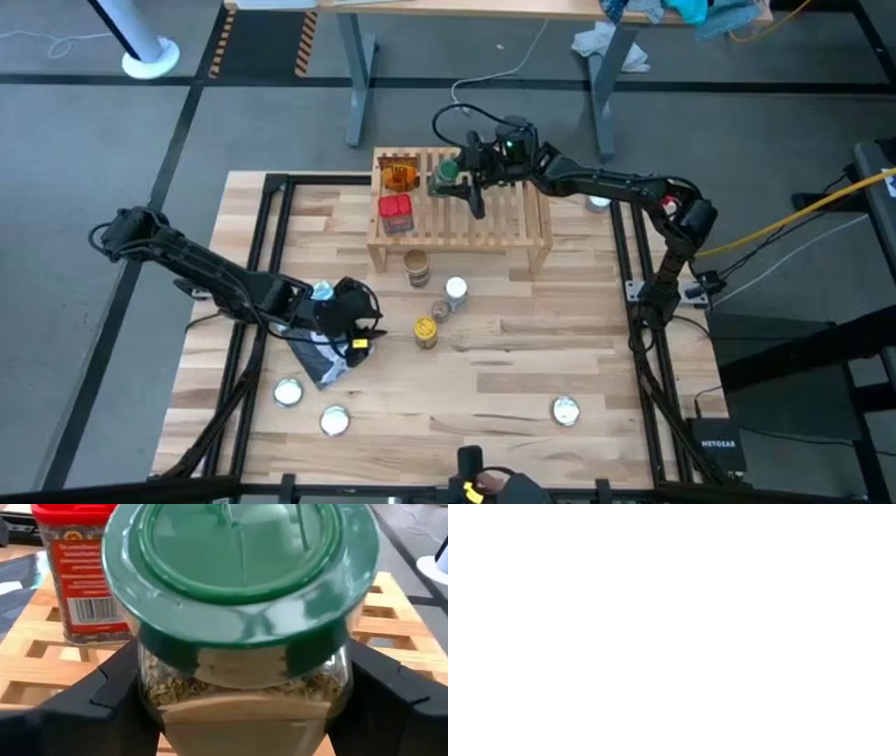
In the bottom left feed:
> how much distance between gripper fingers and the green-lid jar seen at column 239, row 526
approximately 5.2 centimetres
